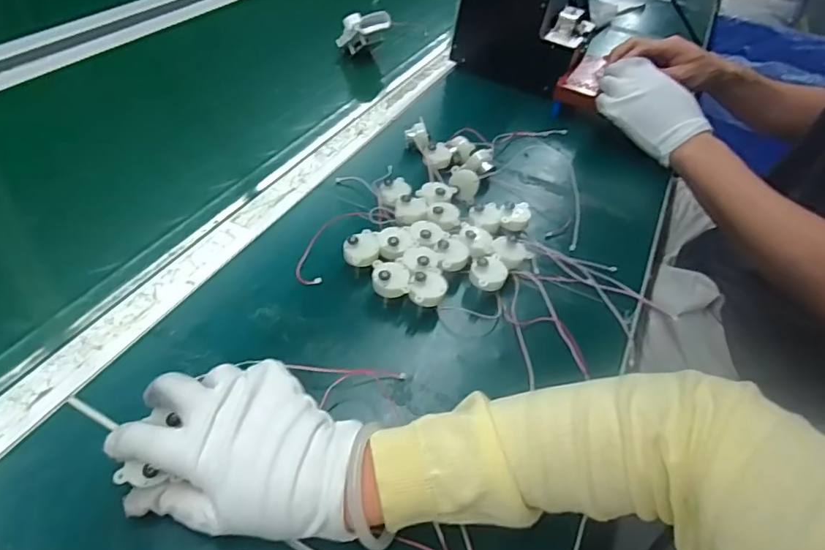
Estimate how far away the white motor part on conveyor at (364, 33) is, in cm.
83.1
